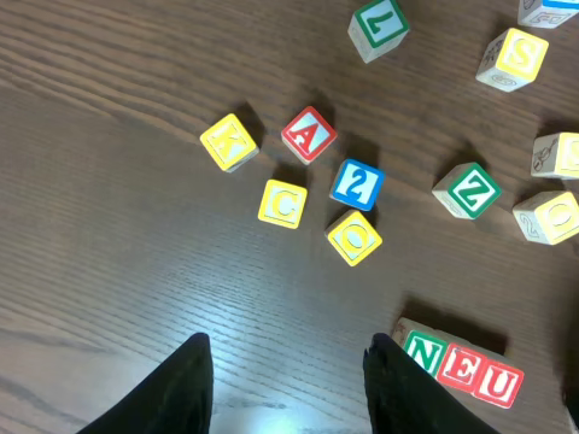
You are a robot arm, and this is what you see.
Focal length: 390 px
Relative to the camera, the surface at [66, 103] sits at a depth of 30cm.
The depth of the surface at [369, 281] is 31cm.
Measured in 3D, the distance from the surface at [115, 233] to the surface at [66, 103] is 11cm.
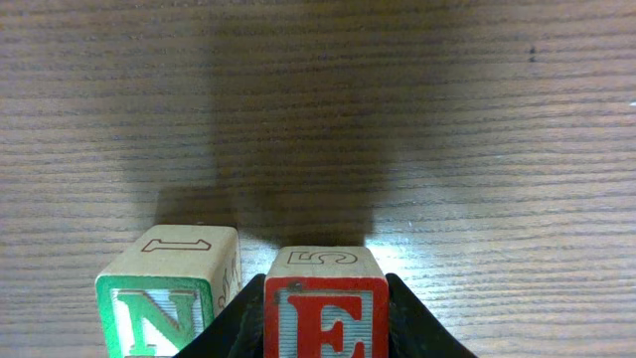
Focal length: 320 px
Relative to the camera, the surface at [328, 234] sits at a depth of 11cm.
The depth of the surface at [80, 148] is 10cm.
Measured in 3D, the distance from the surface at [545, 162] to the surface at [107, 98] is 14cm.
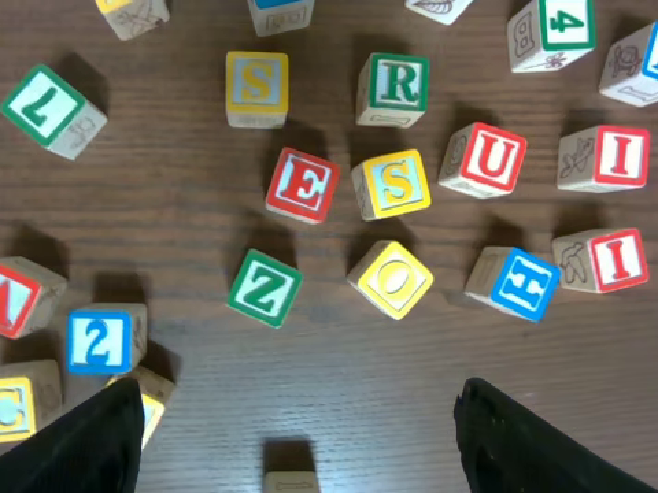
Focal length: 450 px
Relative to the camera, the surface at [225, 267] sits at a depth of 24cm.
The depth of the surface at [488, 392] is 9cm.
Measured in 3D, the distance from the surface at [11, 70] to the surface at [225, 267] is 15cm.
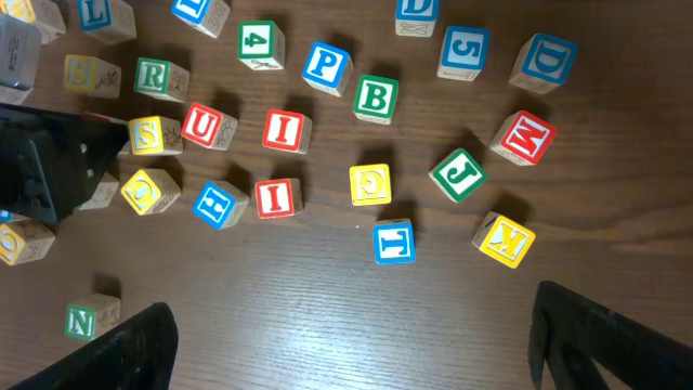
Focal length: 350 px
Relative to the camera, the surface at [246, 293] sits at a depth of 32cm.
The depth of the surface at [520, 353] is 29cm.
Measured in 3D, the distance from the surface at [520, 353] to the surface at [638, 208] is 15cm.
